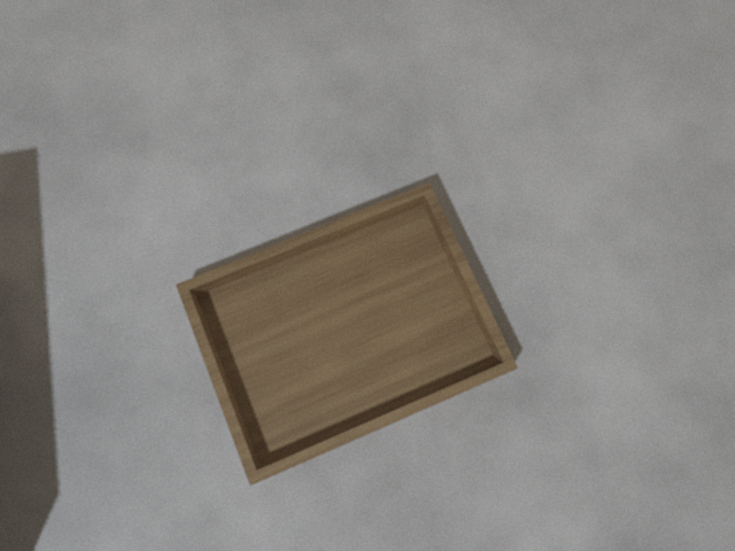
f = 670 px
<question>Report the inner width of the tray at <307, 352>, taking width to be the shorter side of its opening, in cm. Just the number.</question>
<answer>7.1</answer>
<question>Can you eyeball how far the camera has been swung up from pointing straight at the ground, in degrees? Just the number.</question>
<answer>14</answer>
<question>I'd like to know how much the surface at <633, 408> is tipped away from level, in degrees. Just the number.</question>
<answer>0</answer>
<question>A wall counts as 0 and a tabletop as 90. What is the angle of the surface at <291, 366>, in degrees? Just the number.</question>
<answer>90</answer>
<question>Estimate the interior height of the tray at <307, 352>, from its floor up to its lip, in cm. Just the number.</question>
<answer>1.1</answer>
